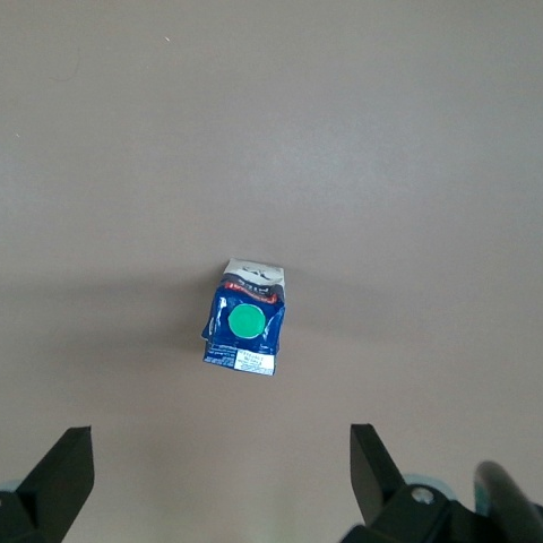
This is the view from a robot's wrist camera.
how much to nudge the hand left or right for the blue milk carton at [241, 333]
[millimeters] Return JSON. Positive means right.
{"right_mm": 5}
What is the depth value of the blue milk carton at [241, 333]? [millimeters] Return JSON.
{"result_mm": 411}
